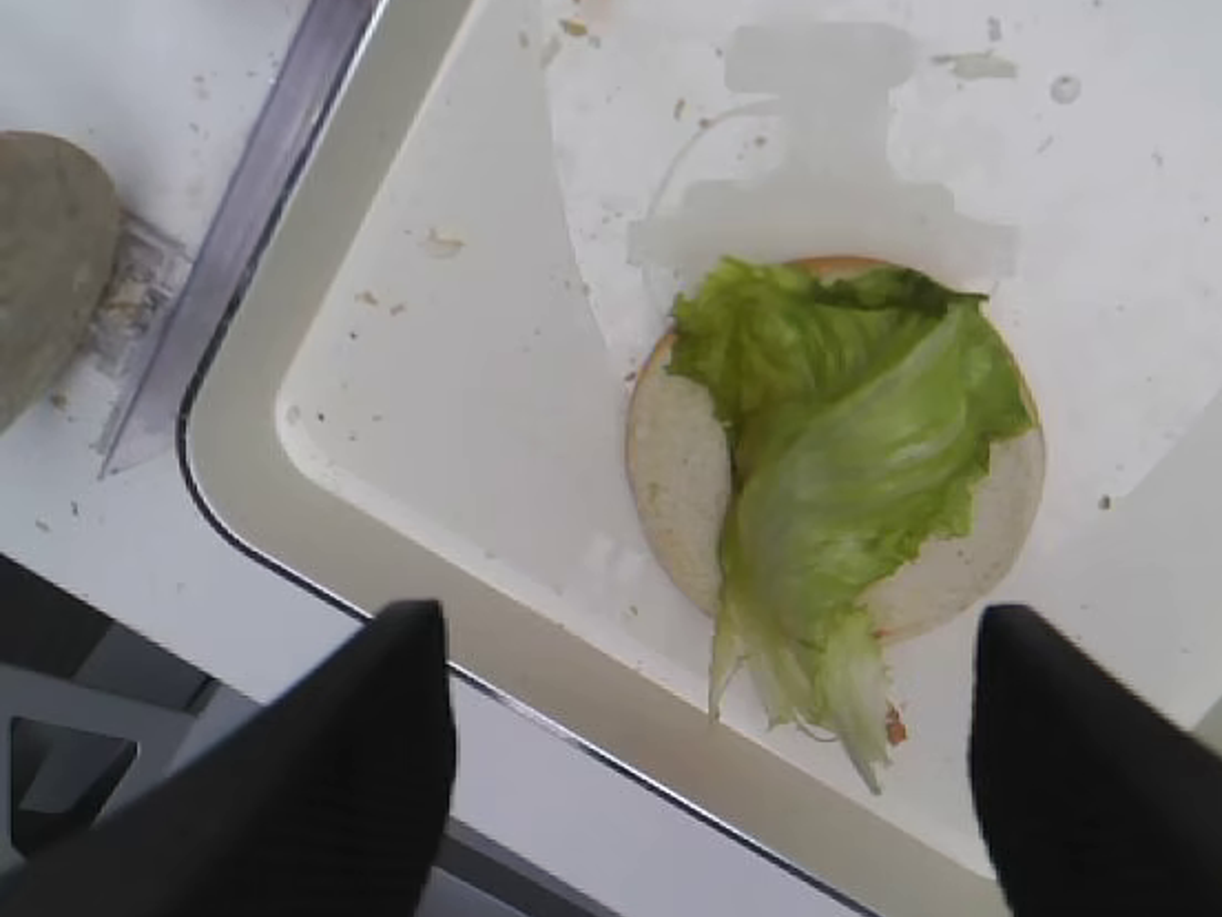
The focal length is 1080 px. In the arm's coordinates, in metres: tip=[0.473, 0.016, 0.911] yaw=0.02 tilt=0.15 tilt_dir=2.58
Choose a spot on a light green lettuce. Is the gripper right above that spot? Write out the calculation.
Light green lettuce: at (853, 446)
Spot straight below the gripper: (777, 399)
Error right in the picture ≈ 0.016 m
Error up in the picture ≈ -0.006 m
Picture right, in the arm's axes = (cos(yaw), sin(yaw)) = (cos(0.02), sin(0.02)) = (1.000, 0.020)
Picture up, in the arm's axes = (-sin(yaw), cos(yaw)) = (-0.020, 1.000)
Move = error right * picture right + error up * picture up = 0.016 * (1.000, 0.020) + (-0.006) * (-0.020, 1.000) = (0.016, -0.006) m
Goal = tip + move = (0.473, 0.016) + (0.016, -0.006) = (0.489, 0.010) m
Length of the move = sqrt(0.016^2 + (-0.006)^2) = 0.017 m
Lined up (within 0.02 m)? 0.017 < 0.02, so yes
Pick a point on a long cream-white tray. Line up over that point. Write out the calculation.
Long cream-white tray: at (421, 357)
Spot straight below the gripper: (777, 399)
Error right in the picture ≈ -0.087 m
Error up in the picture ≈ -0.002 m
Picture right, in the arm's axes = (cos(yaw), sin(yaw)) = (cos(0.02), sin(0.02)) = (1.000, 0.020)
Picture up, in the arm's axes = (-sin(yaw), cos(yaw)) = (-0.020, 1.000)
Move = error right * picture right + error up * picture up = -0.087 * (1.000, 0.020) + (-0.002) * (-0.020, 1.000) = (-0.087, -0.004) m
Goal = tip + move = (0.473, 0.016) + (-0.087, -0.004) = (0.386, 0.012) m
Length of the move = sqrt((-0.087)^2 + (-0.004)^2) = 0.087 m
Lined up before the move (within 0.02 m)? 0.087 >= 0.02, so no
